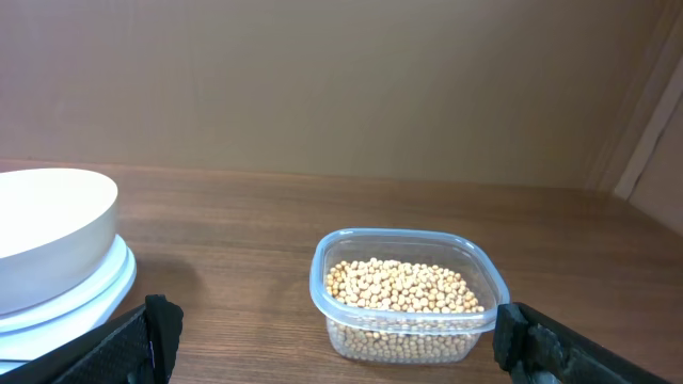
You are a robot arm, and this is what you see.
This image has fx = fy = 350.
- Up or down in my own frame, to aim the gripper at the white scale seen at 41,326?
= down
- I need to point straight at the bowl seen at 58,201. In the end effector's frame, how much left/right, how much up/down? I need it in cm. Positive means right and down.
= (-29.2, 8.6)
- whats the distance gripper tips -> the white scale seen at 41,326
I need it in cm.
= 30.6
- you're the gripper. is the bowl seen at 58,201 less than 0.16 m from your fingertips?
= Nope.
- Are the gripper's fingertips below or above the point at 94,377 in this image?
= Above.
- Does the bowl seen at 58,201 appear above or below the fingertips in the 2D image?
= Above.
